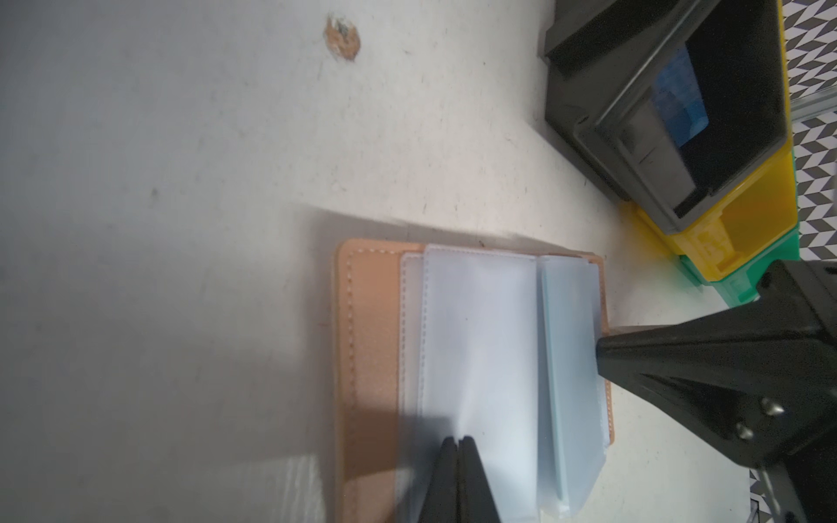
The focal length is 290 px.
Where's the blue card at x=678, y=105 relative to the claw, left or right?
right
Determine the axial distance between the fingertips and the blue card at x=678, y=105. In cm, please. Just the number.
10.9
